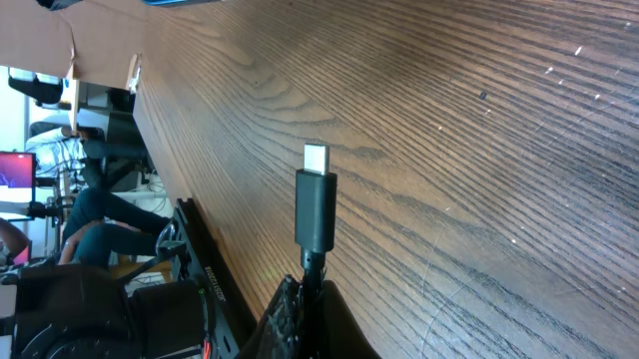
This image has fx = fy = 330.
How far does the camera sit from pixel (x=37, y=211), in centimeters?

207.5cm

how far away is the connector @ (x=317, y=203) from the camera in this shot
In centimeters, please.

8.5cm

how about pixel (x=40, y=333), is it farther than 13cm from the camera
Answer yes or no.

yes

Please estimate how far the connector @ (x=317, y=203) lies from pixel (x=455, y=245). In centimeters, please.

10.5cm

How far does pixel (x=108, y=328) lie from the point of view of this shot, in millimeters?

231mm

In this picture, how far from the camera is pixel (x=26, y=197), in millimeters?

2149mm

